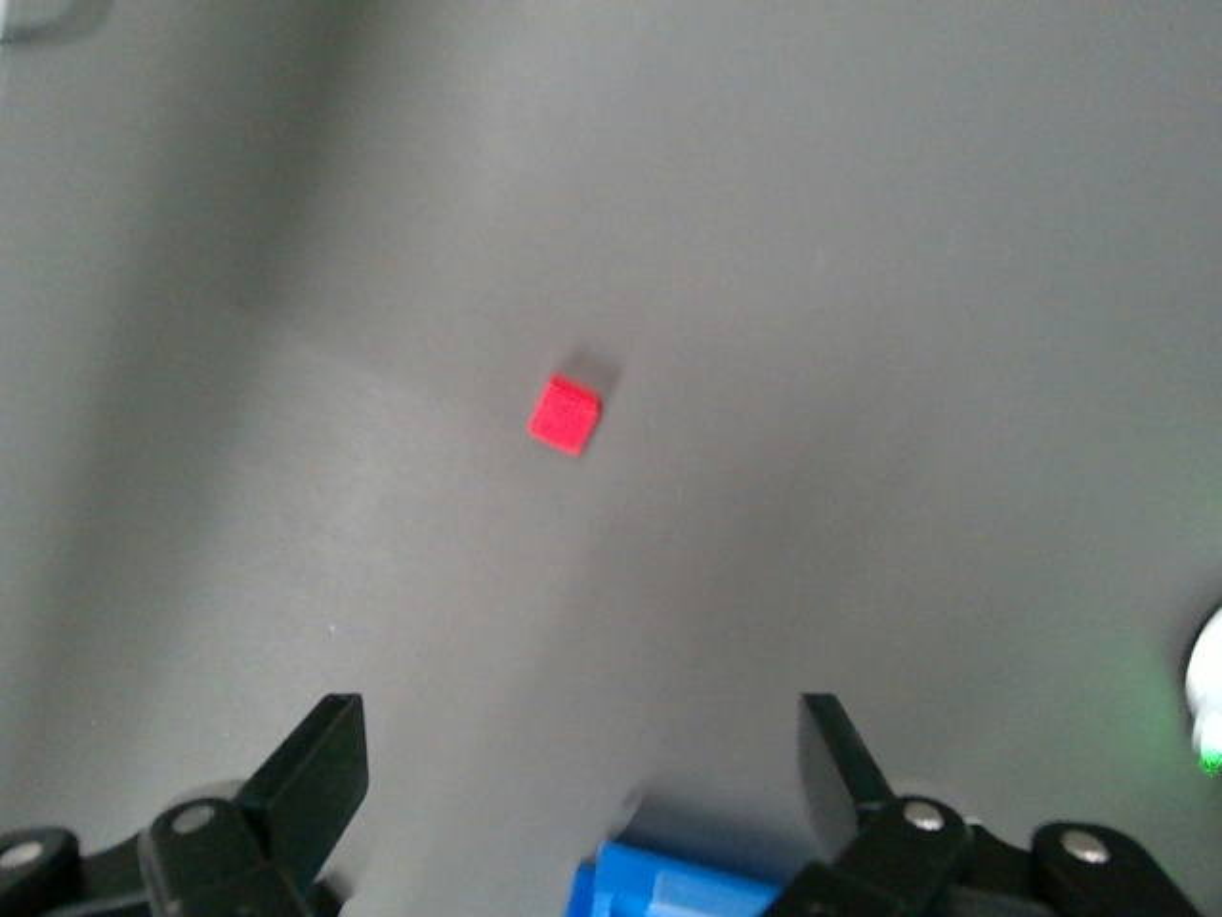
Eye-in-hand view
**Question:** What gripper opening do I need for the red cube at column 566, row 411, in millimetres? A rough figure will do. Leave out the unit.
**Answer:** 41

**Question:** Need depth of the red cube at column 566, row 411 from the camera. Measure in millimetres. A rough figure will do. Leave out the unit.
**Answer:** 509

